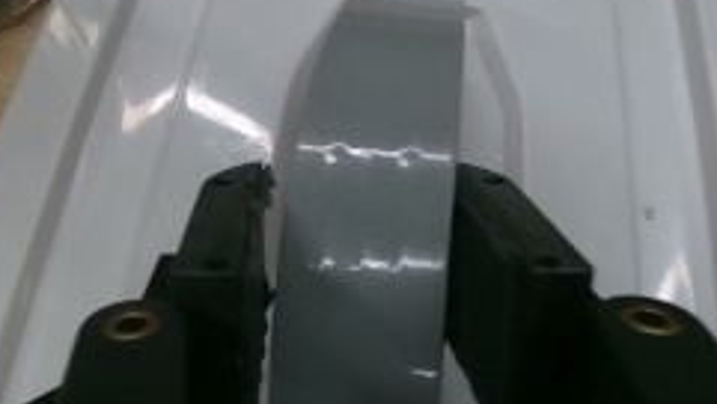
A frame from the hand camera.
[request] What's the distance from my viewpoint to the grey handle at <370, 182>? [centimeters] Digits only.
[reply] 8.5
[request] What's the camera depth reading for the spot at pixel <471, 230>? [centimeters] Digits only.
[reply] 8.3
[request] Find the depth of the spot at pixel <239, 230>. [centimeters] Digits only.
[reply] 7.9
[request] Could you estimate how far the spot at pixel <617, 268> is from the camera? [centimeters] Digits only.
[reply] 14.8
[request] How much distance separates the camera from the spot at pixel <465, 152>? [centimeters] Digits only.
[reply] 15.3
